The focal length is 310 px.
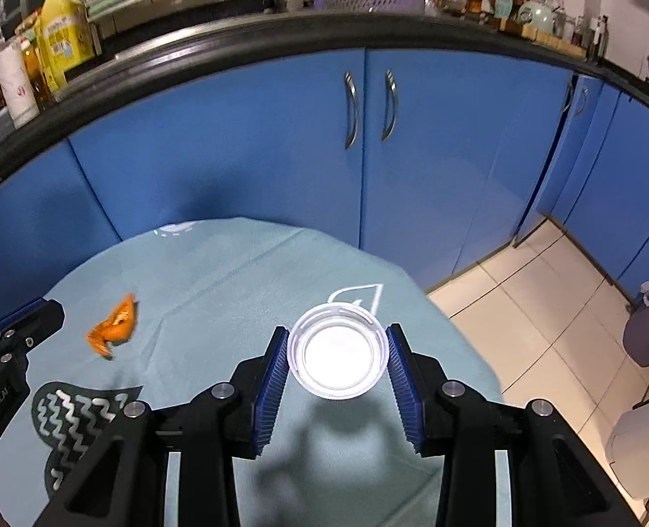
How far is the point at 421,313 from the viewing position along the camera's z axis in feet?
0.793

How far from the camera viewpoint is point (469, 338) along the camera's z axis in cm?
83.0

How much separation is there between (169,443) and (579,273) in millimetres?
1412

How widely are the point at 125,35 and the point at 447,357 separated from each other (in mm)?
898

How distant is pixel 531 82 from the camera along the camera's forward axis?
1.533 ft

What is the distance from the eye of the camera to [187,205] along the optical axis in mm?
355

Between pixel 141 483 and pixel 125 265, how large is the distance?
1.044 ft

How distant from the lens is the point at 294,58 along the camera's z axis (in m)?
0.284

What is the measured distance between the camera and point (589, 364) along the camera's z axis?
70.1cm

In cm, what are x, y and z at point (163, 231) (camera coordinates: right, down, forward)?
(-19.5, -3.7, 33.1)

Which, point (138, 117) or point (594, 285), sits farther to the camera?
point (594, 285)

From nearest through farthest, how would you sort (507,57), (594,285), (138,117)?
(138,117) → (507,57) → (594,285)

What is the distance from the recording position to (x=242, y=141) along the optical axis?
0.332 metres

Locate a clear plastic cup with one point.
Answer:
[337, 358]

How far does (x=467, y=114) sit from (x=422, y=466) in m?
0.540

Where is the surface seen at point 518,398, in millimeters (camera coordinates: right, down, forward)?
(553, 395, 687)

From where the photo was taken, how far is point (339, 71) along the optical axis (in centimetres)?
31.8

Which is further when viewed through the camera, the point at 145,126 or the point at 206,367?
the point at 145,126
